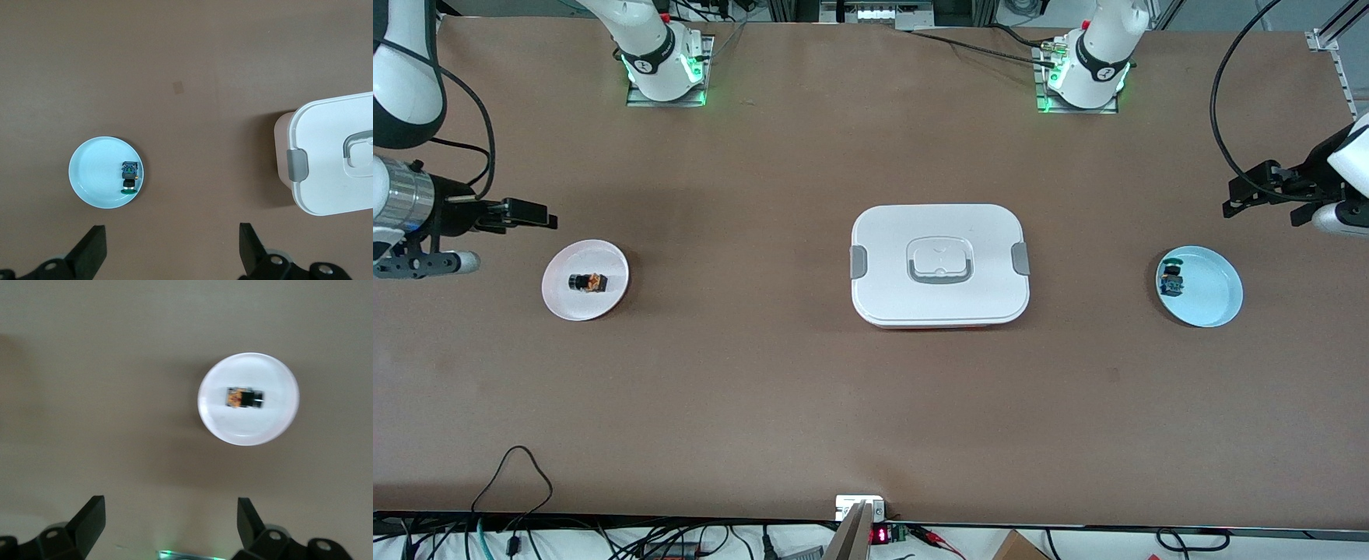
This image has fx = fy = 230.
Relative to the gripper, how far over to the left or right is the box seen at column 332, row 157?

29.8 cm to the right.

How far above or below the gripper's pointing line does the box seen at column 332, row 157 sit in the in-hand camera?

0.7 cm up.

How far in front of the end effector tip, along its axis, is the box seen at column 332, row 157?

28.6 cm.

